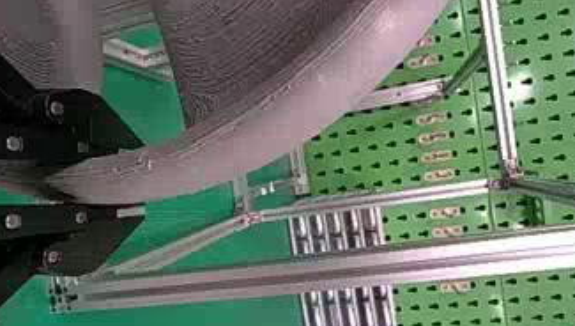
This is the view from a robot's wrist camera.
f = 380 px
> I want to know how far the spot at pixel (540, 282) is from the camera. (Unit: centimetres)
about 93.2cm
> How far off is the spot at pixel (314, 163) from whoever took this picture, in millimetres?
about 1073mm
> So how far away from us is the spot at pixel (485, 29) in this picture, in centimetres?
about 54.5cm
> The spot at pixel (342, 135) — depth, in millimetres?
about 1053mm
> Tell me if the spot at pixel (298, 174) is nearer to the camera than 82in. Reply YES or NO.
YES
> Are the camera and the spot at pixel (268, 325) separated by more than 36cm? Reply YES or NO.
YES
